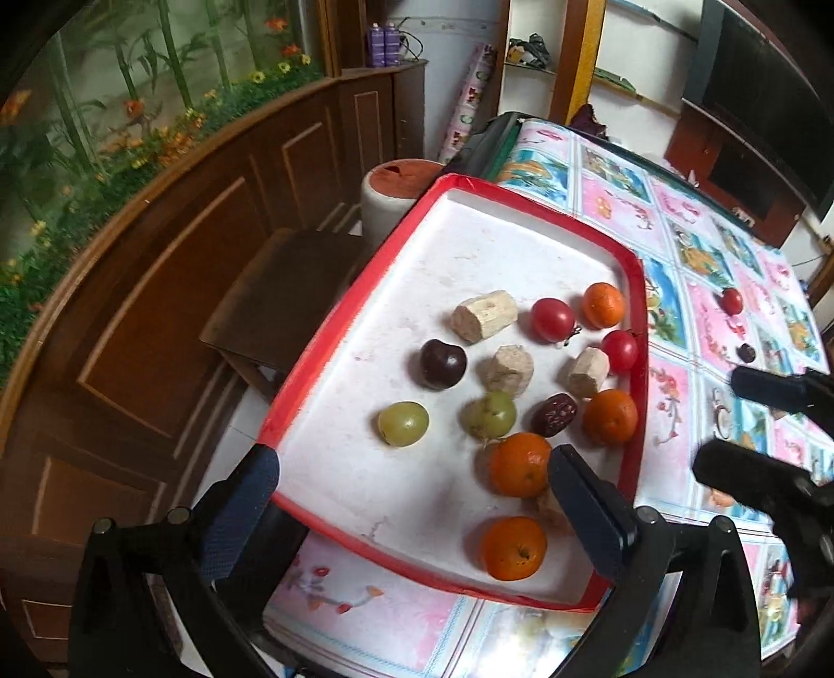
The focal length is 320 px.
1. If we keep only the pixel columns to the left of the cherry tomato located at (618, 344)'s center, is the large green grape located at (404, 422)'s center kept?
Yes
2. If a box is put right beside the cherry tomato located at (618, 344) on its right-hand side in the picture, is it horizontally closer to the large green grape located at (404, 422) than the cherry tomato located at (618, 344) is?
No
